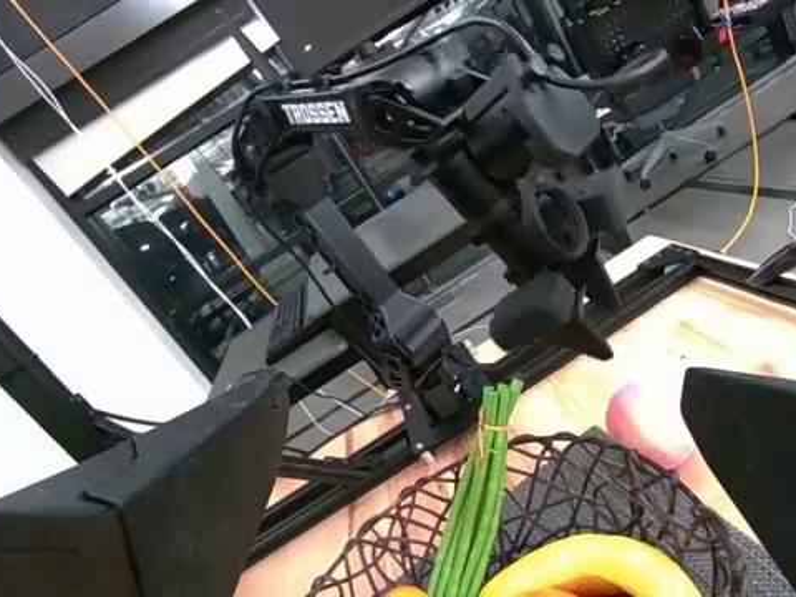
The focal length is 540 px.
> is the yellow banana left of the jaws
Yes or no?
no
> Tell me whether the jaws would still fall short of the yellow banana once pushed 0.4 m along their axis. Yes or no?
no
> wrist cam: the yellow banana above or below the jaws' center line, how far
You need 0.229 m down.
